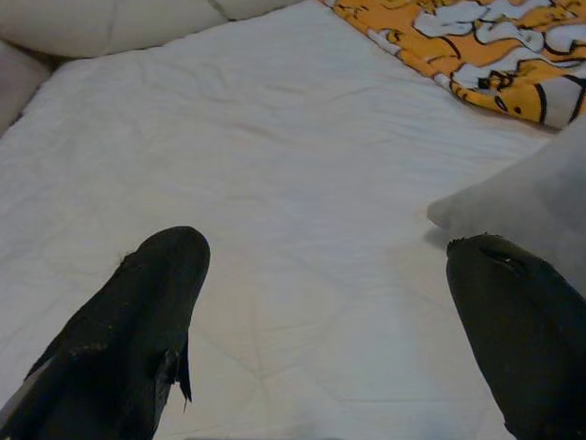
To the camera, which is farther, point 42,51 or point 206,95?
point 42,51

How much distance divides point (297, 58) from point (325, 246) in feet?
1.589

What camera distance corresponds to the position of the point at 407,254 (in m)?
0.355

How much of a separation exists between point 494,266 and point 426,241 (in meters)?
0.295

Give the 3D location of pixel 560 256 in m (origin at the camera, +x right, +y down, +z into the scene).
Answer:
(0.163, 0.022, 0.234)

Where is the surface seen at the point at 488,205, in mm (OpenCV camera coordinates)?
(144, -10, 284)

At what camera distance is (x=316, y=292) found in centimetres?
34.1

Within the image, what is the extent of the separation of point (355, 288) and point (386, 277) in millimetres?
30

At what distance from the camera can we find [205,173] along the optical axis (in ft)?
1.657

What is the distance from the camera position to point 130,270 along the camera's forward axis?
7.6 cm

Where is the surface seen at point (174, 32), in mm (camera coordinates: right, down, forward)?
(-286, -452, 930)

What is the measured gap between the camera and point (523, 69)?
52.3 cm

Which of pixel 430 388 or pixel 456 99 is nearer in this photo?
pixel 430 388

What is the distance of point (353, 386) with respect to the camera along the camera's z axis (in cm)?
27.7

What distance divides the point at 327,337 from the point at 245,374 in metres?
0.069

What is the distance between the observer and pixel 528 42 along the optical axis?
59.3cm

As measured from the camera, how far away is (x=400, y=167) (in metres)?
0.450

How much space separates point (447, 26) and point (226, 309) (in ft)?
2.131

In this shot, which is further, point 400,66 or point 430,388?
point 400,66

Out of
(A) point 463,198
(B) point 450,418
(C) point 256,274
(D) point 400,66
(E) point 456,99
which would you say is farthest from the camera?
(D) point 400,66

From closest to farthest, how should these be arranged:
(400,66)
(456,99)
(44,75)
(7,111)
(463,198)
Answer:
(463,198), (456,99), (400,66), (7,111), (44,75)

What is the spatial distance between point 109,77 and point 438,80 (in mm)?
669

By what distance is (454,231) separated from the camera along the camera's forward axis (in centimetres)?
31.4
